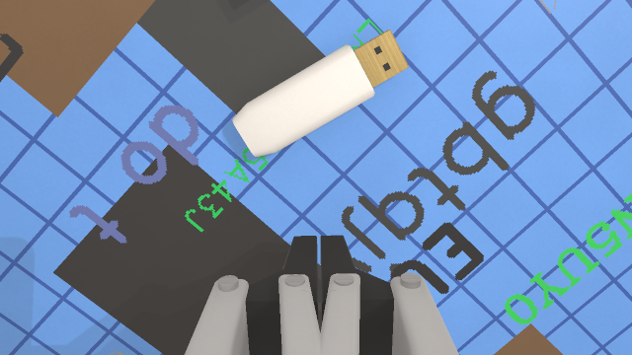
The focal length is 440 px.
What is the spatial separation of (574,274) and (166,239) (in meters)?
0.14

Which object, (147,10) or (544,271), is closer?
(147,10)

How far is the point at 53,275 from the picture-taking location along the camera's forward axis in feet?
0.48

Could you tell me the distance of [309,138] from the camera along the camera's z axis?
137 mm

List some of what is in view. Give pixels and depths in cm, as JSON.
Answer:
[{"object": "plug", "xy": [318, 94], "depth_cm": 12.6}]

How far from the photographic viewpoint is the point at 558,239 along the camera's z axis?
0.15 metres

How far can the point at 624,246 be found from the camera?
0.493 feet

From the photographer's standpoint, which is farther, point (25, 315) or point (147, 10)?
point (25, 315)

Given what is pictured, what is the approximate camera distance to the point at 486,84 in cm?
13.4

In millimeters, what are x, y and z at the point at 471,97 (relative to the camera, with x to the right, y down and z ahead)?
(48, -25, 135)

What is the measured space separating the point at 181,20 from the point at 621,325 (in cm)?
18.1

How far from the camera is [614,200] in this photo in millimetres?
146

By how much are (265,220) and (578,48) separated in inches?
4.32

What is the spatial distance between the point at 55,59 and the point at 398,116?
0.10m

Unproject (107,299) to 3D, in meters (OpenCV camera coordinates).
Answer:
(-0.071, 0.041, 0.149)

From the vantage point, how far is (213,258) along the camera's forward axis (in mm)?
146

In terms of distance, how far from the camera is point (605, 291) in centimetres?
15.4
